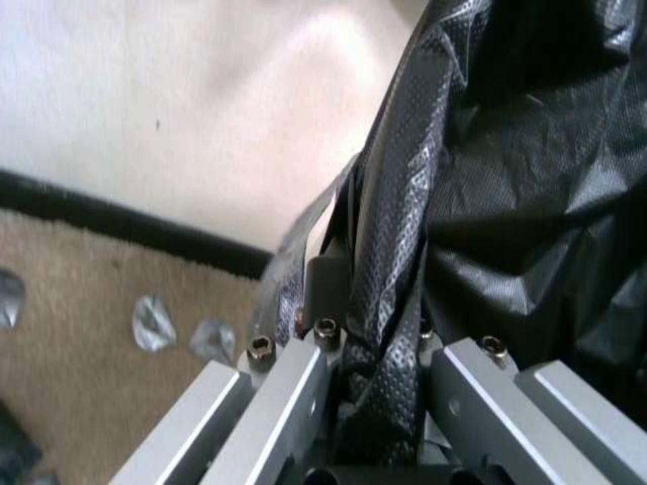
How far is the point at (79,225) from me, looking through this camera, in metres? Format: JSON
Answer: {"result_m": 0.434}
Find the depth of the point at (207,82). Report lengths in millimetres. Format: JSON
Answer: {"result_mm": 333}
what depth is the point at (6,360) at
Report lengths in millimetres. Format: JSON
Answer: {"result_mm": 347}
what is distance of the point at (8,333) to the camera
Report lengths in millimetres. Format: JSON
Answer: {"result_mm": 357}
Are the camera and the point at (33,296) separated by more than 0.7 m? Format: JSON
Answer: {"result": false}
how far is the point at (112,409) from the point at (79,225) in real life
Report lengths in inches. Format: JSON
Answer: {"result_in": 7.6}
